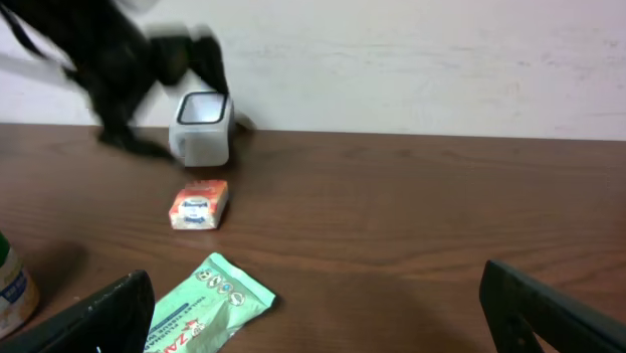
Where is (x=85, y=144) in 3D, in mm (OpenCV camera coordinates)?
(-410, -58, 581)

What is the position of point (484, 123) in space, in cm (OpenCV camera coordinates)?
(30.3, -9.4, 57.4)

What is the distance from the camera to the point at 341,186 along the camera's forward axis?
1.488ft

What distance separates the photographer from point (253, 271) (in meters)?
0.323

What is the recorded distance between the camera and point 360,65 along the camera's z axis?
0.545 meters

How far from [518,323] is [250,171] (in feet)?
1.436

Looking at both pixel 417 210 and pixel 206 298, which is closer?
pixel 206 298

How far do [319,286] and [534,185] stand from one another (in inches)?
13.73

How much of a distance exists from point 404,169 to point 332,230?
183 millimetres

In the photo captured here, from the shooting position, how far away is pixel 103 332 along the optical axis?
0.247 feet

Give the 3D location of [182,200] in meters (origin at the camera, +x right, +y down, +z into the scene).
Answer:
(-0.146, 0.027, 0.362)

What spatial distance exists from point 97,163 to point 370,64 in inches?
18.51

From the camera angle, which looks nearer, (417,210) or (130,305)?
(130,305)

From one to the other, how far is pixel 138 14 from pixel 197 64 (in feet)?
1.141

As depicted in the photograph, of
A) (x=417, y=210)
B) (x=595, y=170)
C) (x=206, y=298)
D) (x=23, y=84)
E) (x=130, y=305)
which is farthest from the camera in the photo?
(x=23, y=84)

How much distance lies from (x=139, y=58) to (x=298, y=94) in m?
0.349

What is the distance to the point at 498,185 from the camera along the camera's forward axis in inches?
17.88

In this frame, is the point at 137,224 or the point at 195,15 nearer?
the point at 137,224

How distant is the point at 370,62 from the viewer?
54.1 centimetres

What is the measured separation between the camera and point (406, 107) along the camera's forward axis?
57.4cm

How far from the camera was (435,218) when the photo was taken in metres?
0.393

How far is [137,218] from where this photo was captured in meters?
0.393

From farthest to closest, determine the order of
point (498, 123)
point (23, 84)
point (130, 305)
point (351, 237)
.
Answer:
point (23, 84), point (498, 123), point (351, 237), point (130, 305)
